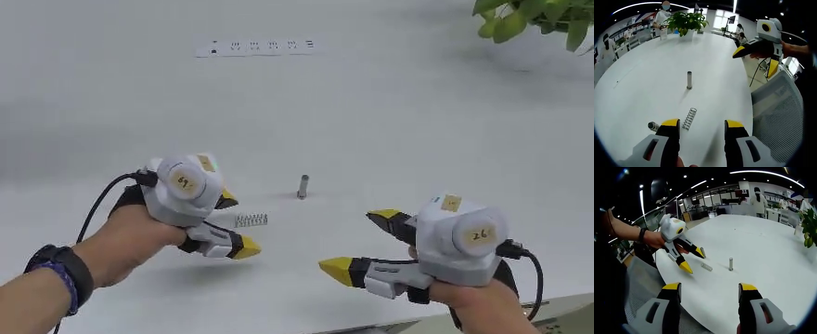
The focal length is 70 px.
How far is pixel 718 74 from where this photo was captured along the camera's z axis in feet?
0.932

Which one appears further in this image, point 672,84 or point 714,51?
point 714,51

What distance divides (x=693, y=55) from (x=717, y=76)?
0.664 ft

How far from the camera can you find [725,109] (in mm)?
183

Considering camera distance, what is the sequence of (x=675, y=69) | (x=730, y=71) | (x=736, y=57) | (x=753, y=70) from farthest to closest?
(x=753, y=70) → (x=730, y=71) → (x=675, y=69) → (x=736, y=57)

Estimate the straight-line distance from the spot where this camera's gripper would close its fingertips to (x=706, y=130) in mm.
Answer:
45

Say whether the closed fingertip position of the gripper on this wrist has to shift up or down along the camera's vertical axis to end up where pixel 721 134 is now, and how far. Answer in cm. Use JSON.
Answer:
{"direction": "down", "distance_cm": 4.8}

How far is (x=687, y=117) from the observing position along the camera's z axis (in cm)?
15.4

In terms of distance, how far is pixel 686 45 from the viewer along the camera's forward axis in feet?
1.622

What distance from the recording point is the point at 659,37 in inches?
30.33

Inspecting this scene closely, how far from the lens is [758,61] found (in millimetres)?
2637

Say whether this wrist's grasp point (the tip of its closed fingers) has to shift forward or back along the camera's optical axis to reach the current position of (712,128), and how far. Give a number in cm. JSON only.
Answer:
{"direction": "forward", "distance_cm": 3.1}

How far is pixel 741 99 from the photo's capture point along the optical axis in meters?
0.214

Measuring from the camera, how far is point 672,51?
396 millimetres

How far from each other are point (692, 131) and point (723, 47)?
2.230ft

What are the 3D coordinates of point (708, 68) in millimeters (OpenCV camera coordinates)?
(20, -77, 302)

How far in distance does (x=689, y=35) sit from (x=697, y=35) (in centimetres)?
44.3

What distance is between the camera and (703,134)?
0.134 meters

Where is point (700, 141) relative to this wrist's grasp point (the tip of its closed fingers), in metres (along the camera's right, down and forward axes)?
(-0.011, 0.055, 0.007)

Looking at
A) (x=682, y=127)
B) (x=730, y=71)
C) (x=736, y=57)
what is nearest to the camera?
(x=682, y=127)

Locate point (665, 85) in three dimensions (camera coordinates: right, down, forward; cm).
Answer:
(-12.1, -0.4, 20.9)

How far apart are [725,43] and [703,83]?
2.400 feet

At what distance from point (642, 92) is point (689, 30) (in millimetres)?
615

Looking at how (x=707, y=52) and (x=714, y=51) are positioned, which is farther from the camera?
(x=714, y=51)

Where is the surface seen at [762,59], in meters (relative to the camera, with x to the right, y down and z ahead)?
(2.459, -1.151, 2.201)

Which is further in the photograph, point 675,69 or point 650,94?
point 675,69

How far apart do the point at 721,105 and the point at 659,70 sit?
0.868 feet
